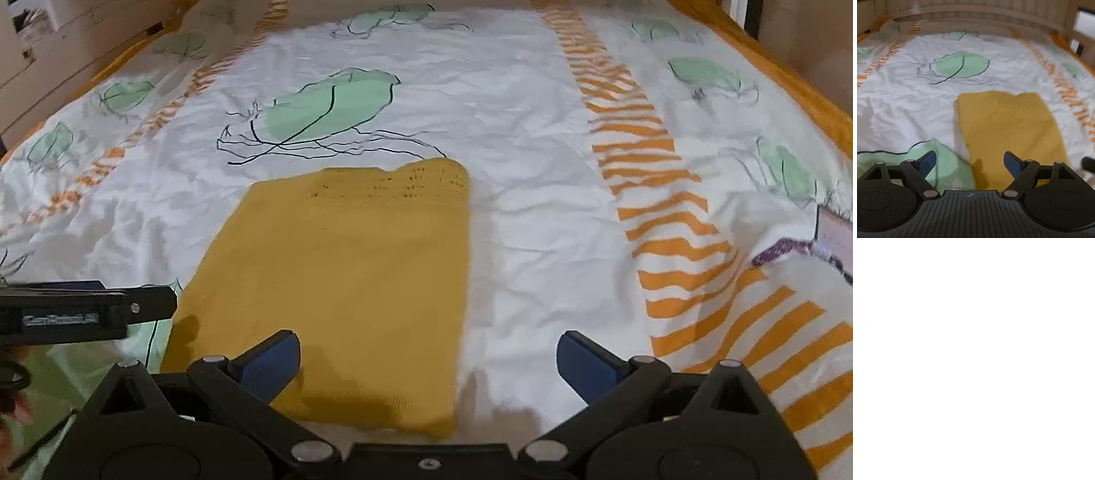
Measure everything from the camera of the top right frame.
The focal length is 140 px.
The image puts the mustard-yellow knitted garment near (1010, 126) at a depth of 24 cm.
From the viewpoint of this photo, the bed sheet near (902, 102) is 31 cm away.
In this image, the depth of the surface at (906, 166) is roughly 8 cm.
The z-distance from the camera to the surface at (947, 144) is 24 cm.
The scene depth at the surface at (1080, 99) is 38 cm.
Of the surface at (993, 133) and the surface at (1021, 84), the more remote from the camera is the surface at (1021, 84).
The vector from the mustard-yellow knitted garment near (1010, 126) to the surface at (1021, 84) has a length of 22 cm.
